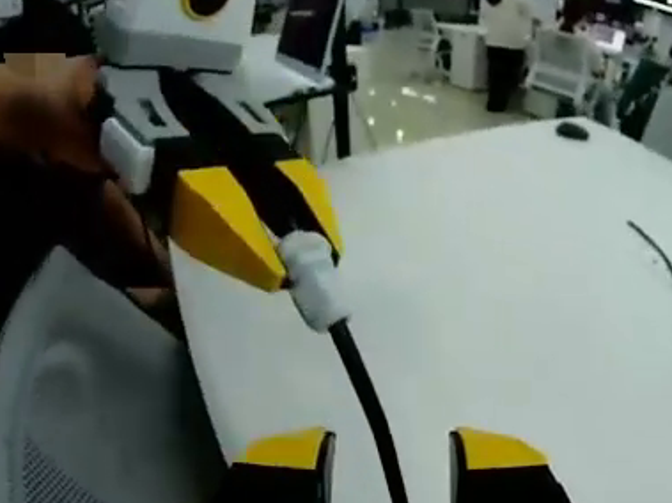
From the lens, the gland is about 0.118 m away.
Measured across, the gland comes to 0.016 m.
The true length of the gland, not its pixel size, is 0.033 m.
